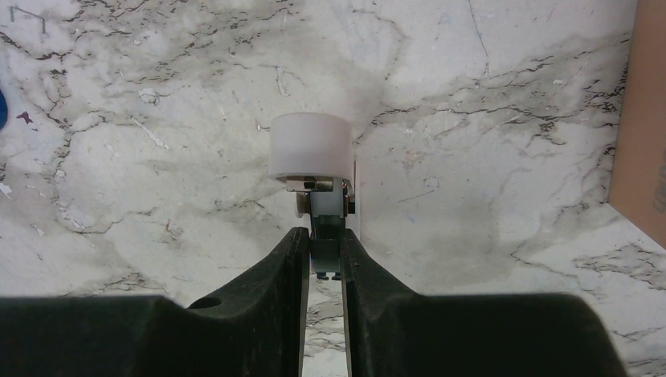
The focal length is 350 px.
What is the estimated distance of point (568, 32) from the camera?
0.127m

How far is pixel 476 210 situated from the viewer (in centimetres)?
16.4

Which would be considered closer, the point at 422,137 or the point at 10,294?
the point at 422,137

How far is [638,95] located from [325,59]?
4.67 inches

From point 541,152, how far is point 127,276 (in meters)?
0.225

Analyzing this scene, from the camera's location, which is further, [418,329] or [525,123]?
[525,123]

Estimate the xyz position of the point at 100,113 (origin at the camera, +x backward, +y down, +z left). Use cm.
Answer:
(-15.6, -3.3, 10.4)

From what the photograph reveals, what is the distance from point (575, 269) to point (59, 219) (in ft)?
0.890

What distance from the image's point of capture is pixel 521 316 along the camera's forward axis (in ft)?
0.105

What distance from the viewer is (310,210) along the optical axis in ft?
0.479

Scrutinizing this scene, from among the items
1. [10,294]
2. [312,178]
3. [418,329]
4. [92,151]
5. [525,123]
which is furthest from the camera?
[10,294]

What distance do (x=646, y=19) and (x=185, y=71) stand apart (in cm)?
17.2

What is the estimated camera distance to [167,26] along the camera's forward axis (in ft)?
0.449

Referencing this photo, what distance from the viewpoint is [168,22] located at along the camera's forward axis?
5.35 inches

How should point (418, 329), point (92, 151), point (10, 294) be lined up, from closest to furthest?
point (418, 329)
point (92, 151)
point (10, 294)

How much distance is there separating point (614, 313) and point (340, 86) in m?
0.193

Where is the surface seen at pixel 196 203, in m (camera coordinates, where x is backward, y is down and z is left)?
(-0.174, 0.008, 0.068)

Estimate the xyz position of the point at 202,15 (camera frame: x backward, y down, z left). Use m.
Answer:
(-0.134, -0.066, 0.050)

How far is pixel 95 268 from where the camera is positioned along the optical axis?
20.0 centimetres

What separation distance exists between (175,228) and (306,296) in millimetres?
89

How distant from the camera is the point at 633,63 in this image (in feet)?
0.420

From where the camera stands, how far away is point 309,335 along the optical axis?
212 millimetres

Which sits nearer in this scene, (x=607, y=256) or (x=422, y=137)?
(x=422, y=137)
